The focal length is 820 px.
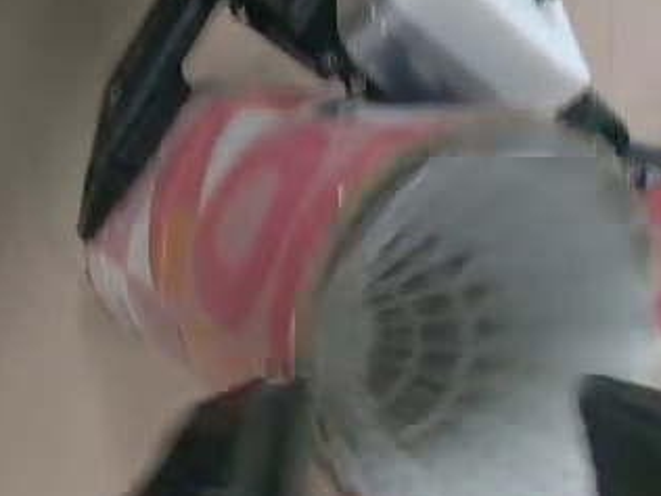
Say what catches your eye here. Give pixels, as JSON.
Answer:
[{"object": "white shuttlecock", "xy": [463, 346]}]

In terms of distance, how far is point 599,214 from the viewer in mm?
127

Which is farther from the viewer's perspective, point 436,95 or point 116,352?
point 116,352

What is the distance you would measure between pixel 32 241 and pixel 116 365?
0.042 m

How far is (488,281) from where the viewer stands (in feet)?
0.440

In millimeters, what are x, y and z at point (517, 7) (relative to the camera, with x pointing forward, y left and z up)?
(161, -36, 46)

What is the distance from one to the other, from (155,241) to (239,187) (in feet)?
0.116

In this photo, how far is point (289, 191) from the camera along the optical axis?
136 mm

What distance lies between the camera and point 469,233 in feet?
0.424

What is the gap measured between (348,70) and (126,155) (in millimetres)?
61

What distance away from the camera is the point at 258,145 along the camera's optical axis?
15.3 cm

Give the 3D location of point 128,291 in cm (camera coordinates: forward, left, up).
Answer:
(20.1, 4.9, -1.1)

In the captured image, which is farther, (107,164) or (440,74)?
(107,164)

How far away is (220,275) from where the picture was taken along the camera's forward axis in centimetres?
15.1

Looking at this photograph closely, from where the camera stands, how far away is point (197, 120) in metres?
0.184

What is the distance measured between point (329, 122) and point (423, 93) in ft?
0.105

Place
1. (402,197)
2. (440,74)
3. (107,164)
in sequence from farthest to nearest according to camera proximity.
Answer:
(107,164) > (440,74) > (402,197)

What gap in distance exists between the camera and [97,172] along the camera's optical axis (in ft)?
0.697
